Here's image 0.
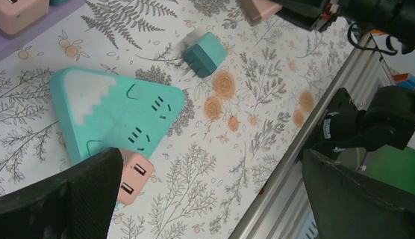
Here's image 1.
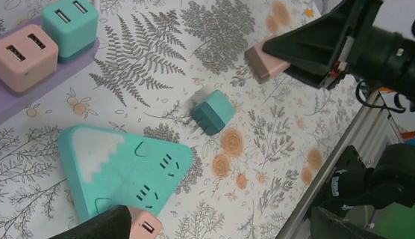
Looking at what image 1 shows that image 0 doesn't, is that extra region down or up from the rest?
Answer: up
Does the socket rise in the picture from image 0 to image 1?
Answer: no
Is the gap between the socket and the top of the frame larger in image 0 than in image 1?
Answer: no
